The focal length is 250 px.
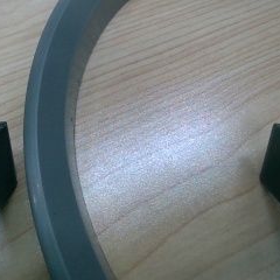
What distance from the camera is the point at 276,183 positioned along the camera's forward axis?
0.08 meters

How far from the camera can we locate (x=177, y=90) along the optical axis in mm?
113

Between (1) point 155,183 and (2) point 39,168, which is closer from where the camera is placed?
(2) point 39,168

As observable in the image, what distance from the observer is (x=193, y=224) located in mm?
91

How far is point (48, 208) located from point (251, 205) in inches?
2.83

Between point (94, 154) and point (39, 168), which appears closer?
point (39, 168)

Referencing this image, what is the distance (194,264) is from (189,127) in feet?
0.17

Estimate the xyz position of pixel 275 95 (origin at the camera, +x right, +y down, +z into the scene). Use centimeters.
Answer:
(6.0, -2.0, 11.6)

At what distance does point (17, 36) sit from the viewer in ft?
0.39

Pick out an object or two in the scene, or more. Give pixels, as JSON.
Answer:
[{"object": "band", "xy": [51, 175]}]

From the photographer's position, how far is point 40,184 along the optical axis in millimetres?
71

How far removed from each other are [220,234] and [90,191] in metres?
0.05

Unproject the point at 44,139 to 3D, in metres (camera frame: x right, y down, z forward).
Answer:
(-0.030, 0.000, 0.077)

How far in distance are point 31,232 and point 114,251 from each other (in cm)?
3.0

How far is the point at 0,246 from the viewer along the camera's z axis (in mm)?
83

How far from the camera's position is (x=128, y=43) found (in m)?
0.12

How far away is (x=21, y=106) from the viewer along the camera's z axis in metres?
0.10

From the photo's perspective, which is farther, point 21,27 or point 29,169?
point 21,27
